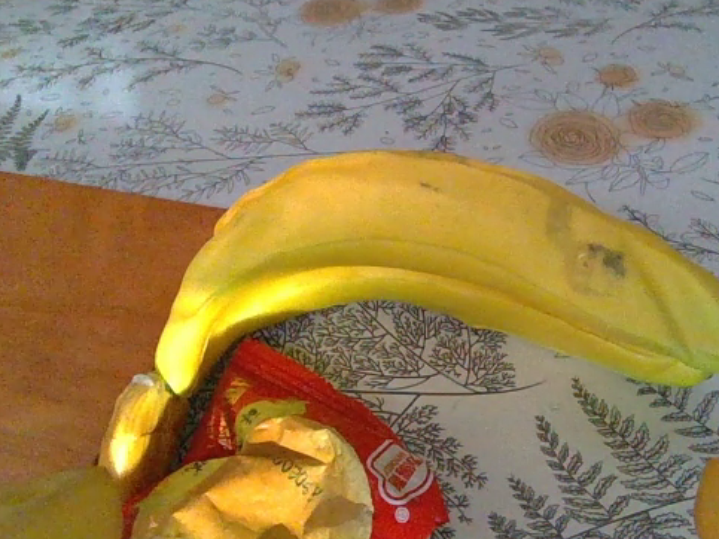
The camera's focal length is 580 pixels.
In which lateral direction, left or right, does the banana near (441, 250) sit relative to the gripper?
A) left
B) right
B
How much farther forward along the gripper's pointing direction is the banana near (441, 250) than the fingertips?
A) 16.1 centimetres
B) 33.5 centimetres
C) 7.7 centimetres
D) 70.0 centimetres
C
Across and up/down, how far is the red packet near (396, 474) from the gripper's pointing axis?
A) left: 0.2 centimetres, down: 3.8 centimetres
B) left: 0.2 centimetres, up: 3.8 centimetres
A
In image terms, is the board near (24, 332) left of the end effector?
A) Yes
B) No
A
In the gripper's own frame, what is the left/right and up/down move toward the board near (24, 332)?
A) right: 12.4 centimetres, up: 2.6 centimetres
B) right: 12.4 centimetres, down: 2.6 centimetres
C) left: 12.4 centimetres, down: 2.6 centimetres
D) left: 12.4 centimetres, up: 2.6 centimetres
C
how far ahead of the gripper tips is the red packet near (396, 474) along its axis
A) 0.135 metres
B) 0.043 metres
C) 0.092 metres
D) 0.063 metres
B
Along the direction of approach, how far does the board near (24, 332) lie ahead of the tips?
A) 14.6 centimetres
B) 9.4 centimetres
B
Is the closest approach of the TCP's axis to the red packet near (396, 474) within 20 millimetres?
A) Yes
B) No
B
